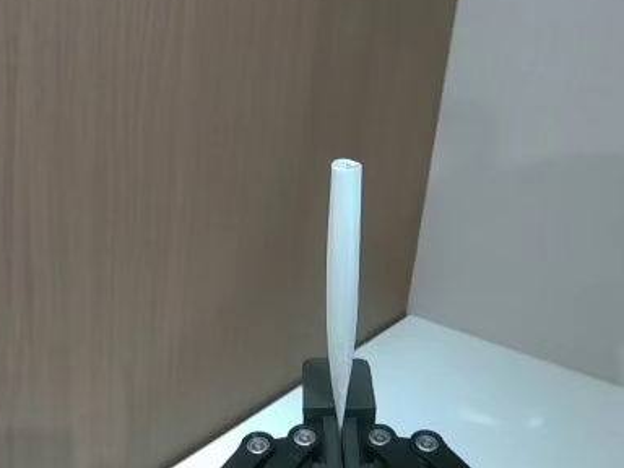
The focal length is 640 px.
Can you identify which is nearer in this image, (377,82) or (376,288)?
(377,82)

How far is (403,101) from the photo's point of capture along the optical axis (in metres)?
0.688

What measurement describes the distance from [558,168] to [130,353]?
1.707 feet

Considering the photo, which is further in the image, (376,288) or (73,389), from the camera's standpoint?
(376,288)

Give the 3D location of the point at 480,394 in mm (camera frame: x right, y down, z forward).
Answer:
(182, 173, 689)

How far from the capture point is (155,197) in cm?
41.8

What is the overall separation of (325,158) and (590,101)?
319mm

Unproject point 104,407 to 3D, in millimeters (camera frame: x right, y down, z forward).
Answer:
(-140, 117, 430)

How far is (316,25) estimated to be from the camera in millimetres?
519

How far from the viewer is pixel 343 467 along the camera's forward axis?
0.153 m

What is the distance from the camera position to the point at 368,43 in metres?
0.593

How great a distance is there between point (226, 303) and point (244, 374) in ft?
0.286

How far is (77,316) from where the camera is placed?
38.9 cm

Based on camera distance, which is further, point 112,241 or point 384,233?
point 384,233

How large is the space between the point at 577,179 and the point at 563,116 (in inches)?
2.88

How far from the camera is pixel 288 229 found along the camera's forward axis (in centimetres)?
56.4

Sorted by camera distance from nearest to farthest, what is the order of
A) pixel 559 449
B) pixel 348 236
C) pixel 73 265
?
pixel 348 236
pixel 73 265
pixel 559 449

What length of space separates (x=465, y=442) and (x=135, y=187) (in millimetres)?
391

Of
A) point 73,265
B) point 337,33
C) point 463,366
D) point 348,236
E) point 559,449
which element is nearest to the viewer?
point 348,236

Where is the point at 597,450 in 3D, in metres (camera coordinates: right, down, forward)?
(0.277, 0.210, 0.614)

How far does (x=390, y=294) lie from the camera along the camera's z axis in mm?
801

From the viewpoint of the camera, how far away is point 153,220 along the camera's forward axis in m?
0.422

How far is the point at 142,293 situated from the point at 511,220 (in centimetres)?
49.0
